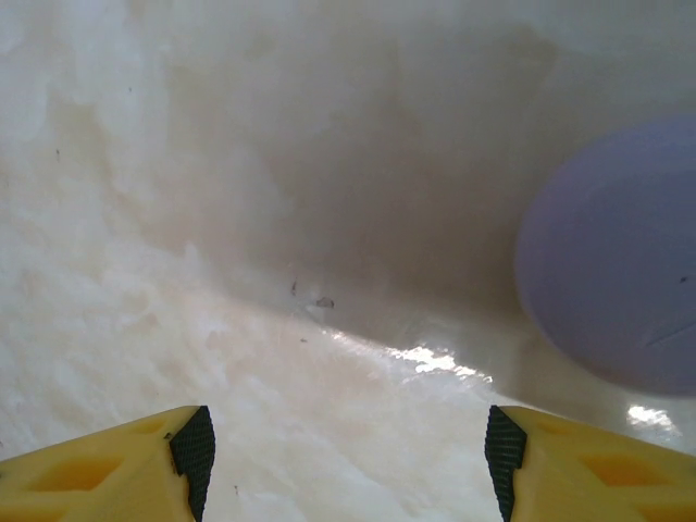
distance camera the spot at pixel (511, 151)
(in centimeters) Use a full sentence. From where the picture was taken, the spot at pixel (511, 151) is about 9cm away.
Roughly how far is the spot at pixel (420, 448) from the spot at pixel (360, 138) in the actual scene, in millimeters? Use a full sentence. The real-world distance between the spot at pixel (420, 448) and the spot at pixel (360, 138) is approximately 83mm.
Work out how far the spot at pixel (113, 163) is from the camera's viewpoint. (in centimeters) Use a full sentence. The spot at pixel (113, 163) appears at a camera distance of 13cm.
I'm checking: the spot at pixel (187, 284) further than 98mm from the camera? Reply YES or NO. YES.
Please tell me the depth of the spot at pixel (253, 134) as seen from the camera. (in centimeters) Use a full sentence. The range from the camera to the spot at pixel (253, 134) is 11cm.
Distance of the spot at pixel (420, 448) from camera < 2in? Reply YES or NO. NO.
